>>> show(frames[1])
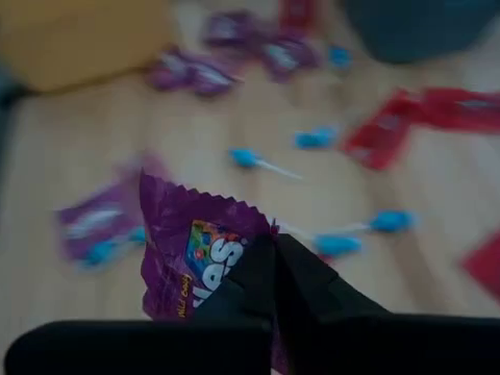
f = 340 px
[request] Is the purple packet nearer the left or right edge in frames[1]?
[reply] Left.
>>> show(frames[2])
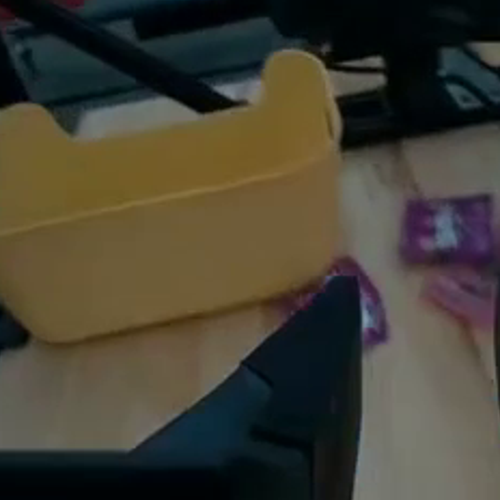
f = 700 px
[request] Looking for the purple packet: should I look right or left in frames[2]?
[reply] Right.
